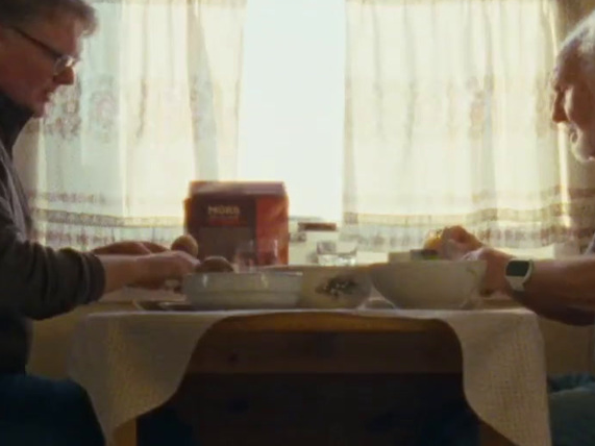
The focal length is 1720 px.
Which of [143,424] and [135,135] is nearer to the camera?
[143,424]

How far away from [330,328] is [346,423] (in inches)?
37.3

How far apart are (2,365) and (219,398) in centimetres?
67

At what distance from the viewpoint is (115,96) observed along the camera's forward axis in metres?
3.26

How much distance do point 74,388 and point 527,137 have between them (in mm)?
1079

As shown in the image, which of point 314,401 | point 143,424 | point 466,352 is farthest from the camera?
point 314,401

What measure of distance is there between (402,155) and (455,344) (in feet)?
2.92

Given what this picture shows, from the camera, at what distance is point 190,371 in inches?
108

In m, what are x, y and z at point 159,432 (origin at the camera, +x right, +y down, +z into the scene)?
(-0.22, 0.33, 2.72)

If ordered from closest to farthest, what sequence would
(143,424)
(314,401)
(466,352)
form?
(466,352) → (143,424) → (314,401)

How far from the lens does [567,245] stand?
3.26m

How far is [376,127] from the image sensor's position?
330 centimetres

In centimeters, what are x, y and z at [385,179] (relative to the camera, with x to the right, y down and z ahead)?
(17, -8, 329)

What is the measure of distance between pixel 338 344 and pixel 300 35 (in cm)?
106

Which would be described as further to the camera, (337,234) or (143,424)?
(337,234)

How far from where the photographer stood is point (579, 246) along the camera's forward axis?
3.25 meters

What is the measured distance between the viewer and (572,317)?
3.04 meters

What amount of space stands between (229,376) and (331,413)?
21 centimetres

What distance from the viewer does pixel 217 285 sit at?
247 centimetres

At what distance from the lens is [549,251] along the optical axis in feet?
10.8

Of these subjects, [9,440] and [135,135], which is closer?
[9,440]

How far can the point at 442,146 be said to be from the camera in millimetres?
3289

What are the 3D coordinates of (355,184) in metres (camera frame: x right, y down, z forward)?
(0.11, -0.07, 3.30)
